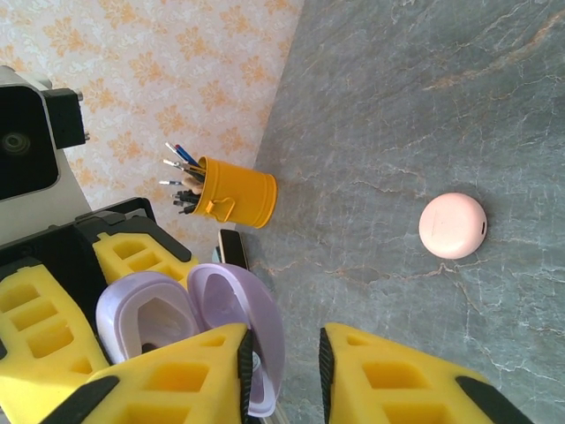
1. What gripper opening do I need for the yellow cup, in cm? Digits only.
11.4
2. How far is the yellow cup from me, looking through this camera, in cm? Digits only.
51.0
